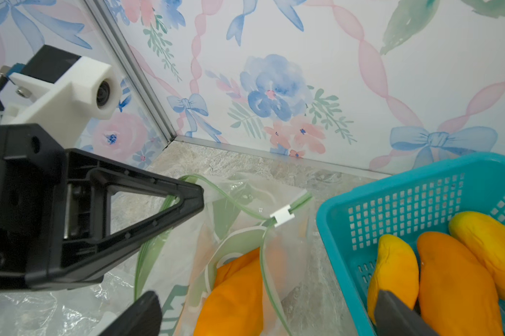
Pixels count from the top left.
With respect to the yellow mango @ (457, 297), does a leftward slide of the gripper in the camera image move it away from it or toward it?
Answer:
away from it
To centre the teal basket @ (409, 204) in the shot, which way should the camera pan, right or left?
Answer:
right
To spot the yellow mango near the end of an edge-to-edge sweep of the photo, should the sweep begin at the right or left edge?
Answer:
left
